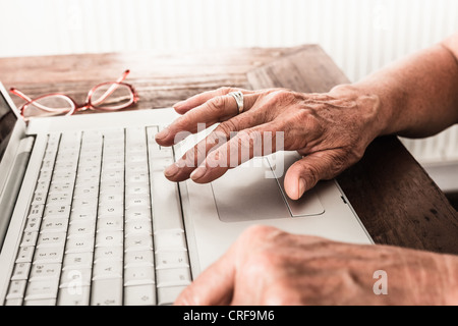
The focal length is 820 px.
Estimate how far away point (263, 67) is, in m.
1.03
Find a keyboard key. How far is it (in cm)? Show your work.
Location: (165, 203)
Endpoints: (158, 170), (170, 228)
Size in pixels = sqrt((170 - 158)**2 + (228 - 170)**2) = 59 px
Actual size ~ 5.2 cm
Depth = focal length * actual size / size in pixels = 820 * 5.2 / 59 = 72.3 cm
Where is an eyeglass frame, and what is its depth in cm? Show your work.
Location: (87, 101)
Endpoints: (20, 107), (136, 93)
Size in pixels = sqrt((136 - 20)**2 + (107 - 93)**2) = 117 px
Actual size ~ 13.2 cm
Depth = focal length * actual size / size in pixels = 820 * 13.2 / 117 = 92.5 cm
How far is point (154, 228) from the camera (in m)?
0.68
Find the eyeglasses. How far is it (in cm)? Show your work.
Location: (93, 101)
Endpoints: (19, 109), (136, 93)
Size in pixels = sqrt((136 - 19)**2 + (109 - 93)**2) = 118 px
Actual size ~ 13.6 cm
Depth = focal length * actual size / size in pixels = 820 * 13.6 / 118 = 94.5 cm
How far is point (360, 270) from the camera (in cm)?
58.8
